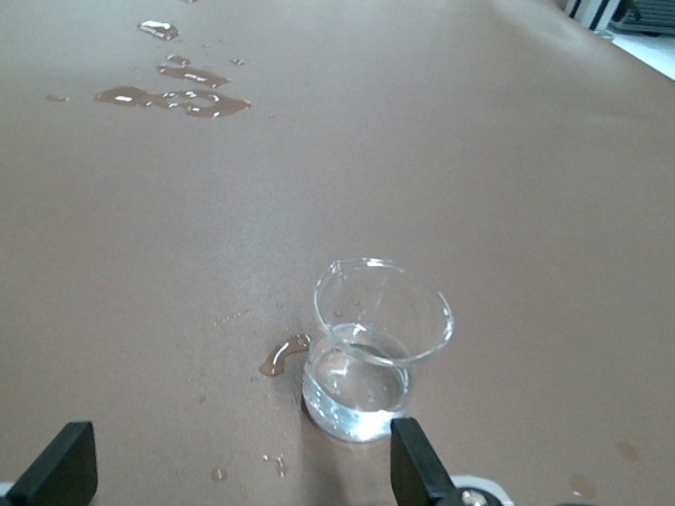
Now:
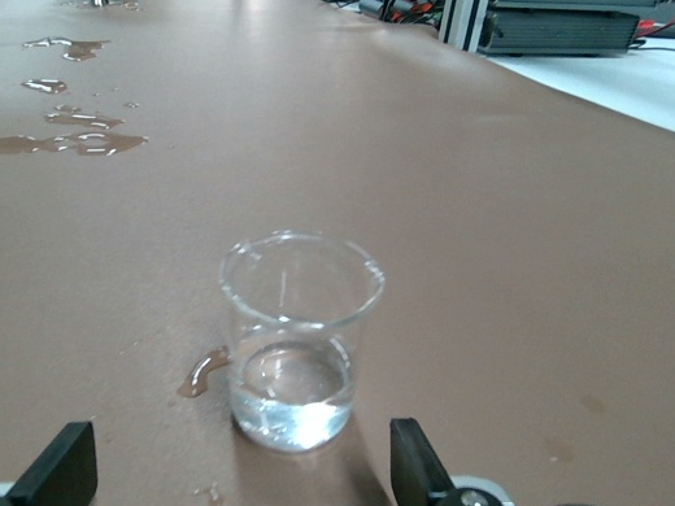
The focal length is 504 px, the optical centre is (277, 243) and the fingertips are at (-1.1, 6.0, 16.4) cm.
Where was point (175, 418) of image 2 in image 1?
[255, 392]
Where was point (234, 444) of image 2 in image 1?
[301, 424]
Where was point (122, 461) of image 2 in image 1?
[211, 421]
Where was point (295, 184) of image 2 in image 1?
[386, 174]
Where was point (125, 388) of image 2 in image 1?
[216, 358]
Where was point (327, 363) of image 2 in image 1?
[389, 371]
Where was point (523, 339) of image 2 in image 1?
[574, 374]
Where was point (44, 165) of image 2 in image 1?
[156, 122]
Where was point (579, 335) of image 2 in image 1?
[629, 378]
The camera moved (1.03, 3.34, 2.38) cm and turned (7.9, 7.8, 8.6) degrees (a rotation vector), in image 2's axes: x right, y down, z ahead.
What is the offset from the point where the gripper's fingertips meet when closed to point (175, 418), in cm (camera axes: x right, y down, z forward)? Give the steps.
Same point in image 1: (255, 392)
Lens distortion: small
Corrected for the turn = (255, 392) rotated by (-7.9, -7.8, -8.6) degrees = (212, 481)
Disparity in y = 481 - 418 = 63 px
Pixels from centre = 481 - 243 = 238 px
Depth = (focal length · move down - pixels from centre · move ahead) / disparity = (504 · 3.34 - 238 · 2.38) / 63 = (1683.36 - 566.44) / 63 = 1116.92 / 63 = 17.7 cm
Right of the camera = (x - centre x) · depth / focal length = (175 - 277) · 17.7 / 504 = -3.6 cm
Down from the camera = (y - centre y) · depth / focal length = (418 - 243) · 17.7 / 504 = 6.1 cm
From the fingertips = (right, down, depth) - fingertips = (-3.6, 6.1, 17.7) - (-1.1, 6.0, 16.4) = (-2.5, 0.1, 1.3) cm
Is that point where the fingertips would close? maybe
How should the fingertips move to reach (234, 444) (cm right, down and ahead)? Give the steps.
Same point in image 1: (301, 424)
Lens distortion: small
Corrected for the turn = (301, 424) rotated by (-7.9, -7.8, -8.6) degrees = (266, 506)
Disparity in y = 506 - 444 = 62 px
Pixels from centre = 506 - 243 = 263 px
Depth = (focal length · move down - pixels from centre · move ahead) / disparity = (504 · 3.34 - 263 · 2.38) / 62 = (1683.36 - 625.94) / 62 = 1057.42 / 62 = 17.1 cm
Right of the camera = (x - centre x) · depth / focal length = (234 - 277) · 17.1 / 504 = -1.5 cm
Down from the camera = (y - centre y) · depth / focal length = (444 - 243) · 17.1 / 504 = 6.8 cm
From the fingertips = (right, down, depth) - fingertips = (-1.5, 6.8, 17.1) - (-1.1, 6.0, 16.4) = (-0.4, 0.8, 0.7) cm
Is that point where the fingertips would close? yes
